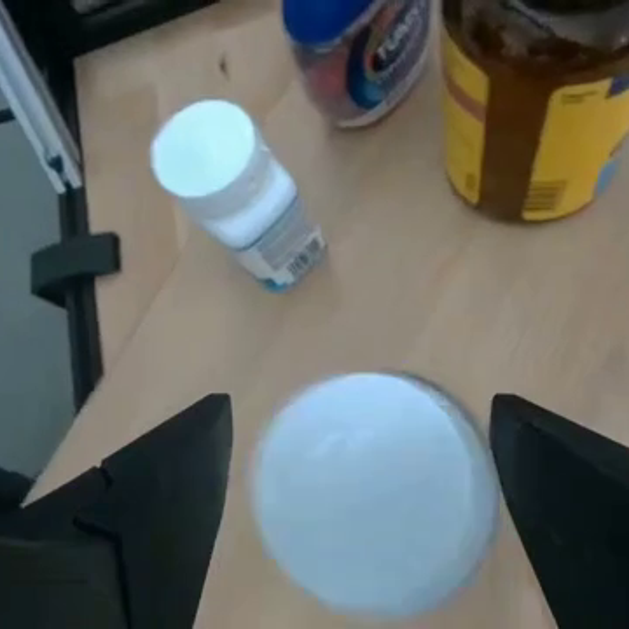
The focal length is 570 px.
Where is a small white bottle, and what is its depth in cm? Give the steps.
Pixel: (215, 165)
Endpoints: (203, 226), (276, 161)
Span in the image = √((276 − 203)² + (226 − 161)²) = 98 px
Actual span ≈ 3.6 cm
Depth = focal length × actual span ÷ span in the image = 570 × 3.6 ÷ 98 = 20.9 cm
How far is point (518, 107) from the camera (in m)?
0.17
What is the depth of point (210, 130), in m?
0.20
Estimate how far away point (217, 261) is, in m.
0.28
